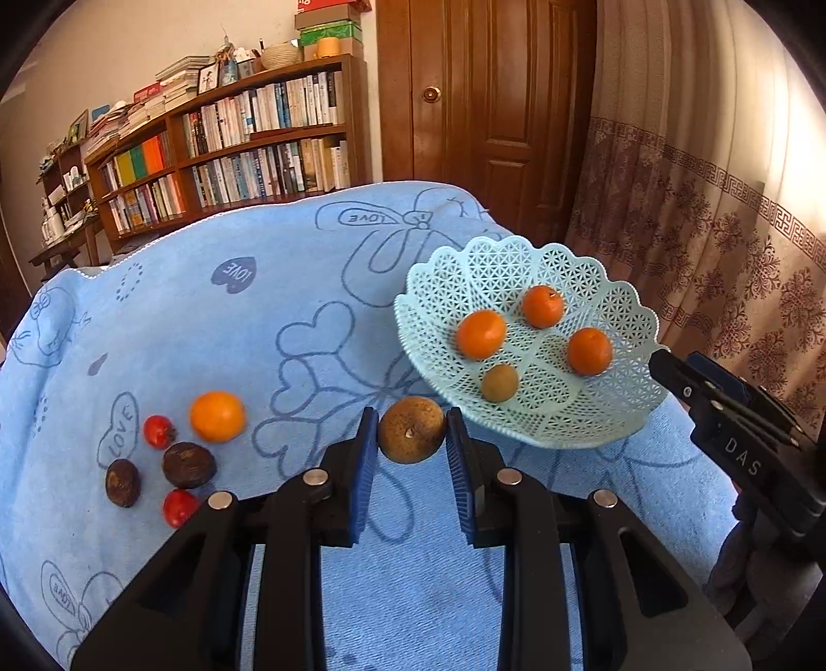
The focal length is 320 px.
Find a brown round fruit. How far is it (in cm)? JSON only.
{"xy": [411, 427], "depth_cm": 10.9}
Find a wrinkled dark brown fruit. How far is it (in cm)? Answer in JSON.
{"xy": [187, 464], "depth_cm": 15.4}
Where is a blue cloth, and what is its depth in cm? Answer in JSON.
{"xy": [268, 304], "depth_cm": 29.7}
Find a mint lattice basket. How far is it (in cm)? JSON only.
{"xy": [557, 409], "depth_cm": 21.5}
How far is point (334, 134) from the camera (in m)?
0.929
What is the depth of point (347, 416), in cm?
21.3
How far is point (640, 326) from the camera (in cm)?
21.6
